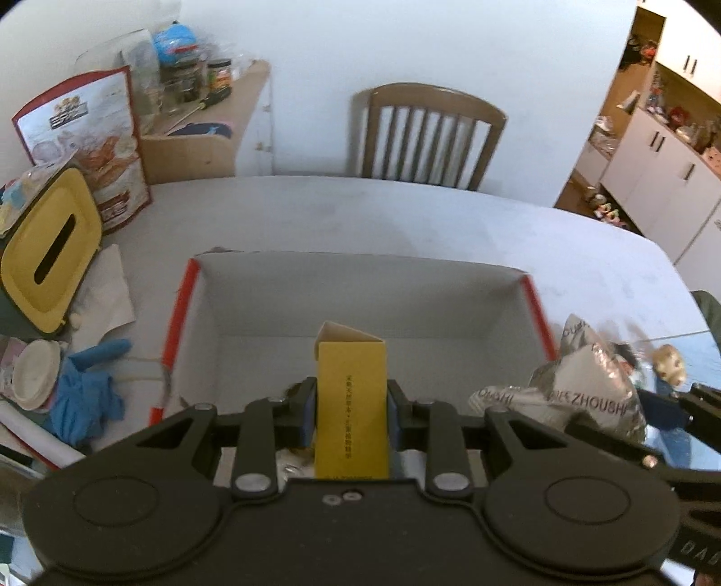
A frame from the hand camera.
Q1. Is point (x=109, y=216) less than 15cm out from the lens? Yes or no?
A1. No.

Q2. Point (x=170, y=542) further away than point (x=285, y=57)? Yes or no?
A2. No.

Q3. Point (x=135, y=500) — depth, in cm?
A3. 4.7cm.

Q4. Which object lies further away from the lens, point (x=216, y=136) or point (x=418, y=346)?
A4. Point (x=216, y=136).

Q5. Give the depth of point (x=612, y=113) relative to the camera. Give it in cm.
A5. 178.9cm.

Q6. Q: distance between point (x=135, y=500) and point (x=170, y=542), in cm?
A6. 1.4cm.

